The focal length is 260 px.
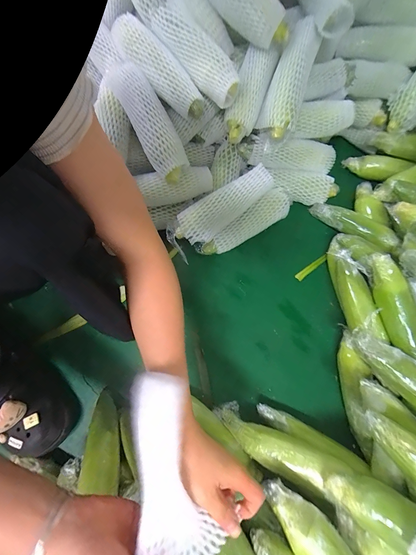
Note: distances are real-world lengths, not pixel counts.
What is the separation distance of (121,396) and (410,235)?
60.1 cm

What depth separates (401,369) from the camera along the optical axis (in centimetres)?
40.6

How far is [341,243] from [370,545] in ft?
1.532

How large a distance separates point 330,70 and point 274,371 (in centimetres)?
63.4

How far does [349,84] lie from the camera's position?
55.8cm

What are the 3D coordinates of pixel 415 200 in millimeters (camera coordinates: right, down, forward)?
(421, -158, 526)

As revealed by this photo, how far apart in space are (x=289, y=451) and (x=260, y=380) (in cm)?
13.3

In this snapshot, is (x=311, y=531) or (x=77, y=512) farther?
(x=311, y=531)

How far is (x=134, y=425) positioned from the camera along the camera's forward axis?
0.280 metres

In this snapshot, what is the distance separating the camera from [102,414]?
44.6 cm

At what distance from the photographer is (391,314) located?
0.457m

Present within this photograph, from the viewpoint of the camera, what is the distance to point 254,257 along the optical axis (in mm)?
605

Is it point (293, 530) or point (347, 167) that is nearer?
point (293, 530)

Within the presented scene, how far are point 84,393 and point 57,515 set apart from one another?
264 millimetres

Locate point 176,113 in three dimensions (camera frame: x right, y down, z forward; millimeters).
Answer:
(-62, -324, 504)

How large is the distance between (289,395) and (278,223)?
0.375m

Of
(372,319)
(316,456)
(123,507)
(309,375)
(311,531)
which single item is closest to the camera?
(123,507)

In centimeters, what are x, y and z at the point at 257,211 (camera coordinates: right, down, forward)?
(11.0, -14.6, 56.7)

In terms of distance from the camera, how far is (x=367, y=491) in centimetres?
35.1

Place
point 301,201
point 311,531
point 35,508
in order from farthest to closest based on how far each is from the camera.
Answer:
point 301,201, point 311,531, point 35,508

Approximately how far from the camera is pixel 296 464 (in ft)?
1.334

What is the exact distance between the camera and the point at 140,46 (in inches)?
18.21

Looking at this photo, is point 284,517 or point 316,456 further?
point 316,456
